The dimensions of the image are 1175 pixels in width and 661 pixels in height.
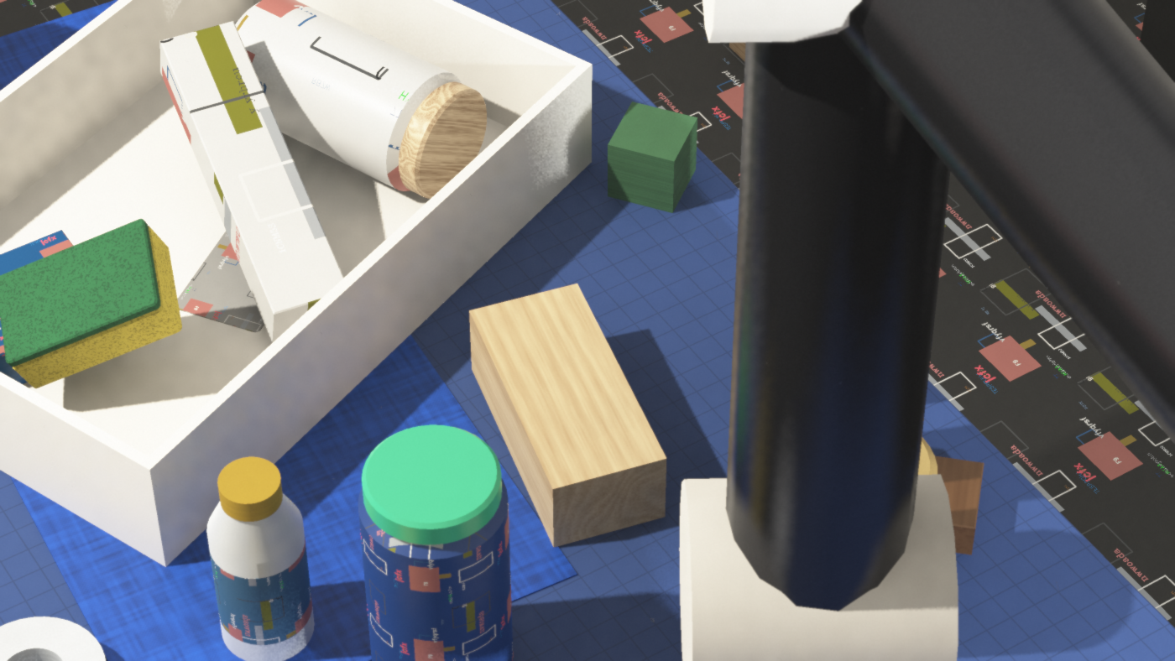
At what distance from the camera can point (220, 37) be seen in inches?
63.61

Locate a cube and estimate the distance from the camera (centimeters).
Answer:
(652,157), 162.3 centimeters

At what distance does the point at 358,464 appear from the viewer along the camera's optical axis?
1510 millimetres

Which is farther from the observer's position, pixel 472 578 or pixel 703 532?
pixel 472 578

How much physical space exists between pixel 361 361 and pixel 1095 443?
138.5 cm

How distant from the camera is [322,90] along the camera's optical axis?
1.62 meters

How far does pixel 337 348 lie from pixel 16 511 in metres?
0.19

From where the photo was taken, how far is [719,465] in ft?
4.96

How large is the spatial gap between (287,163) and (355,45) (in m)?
0.09

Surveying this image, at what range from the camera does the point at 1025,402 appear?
2817 mm

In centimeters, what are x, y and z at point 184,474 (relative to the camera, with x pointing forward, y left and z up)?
(143.7, 20.4, -7.3)

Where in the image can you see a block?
(567, 415)

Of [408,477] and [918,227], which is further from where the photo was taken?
[408,477]

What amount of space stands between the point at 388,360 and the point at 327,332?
7.2 cm

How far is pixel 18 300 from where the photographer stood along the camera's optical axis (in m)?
1.51

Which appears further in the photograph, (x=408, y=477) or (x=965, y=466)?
(x=965, y=466)

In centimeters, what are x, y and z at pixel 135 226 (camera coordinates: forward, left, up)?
(150.7, 24.0, 5.5)

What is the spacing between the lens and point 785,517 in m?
1.16

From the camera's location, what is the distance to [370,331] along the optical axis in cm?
153.8
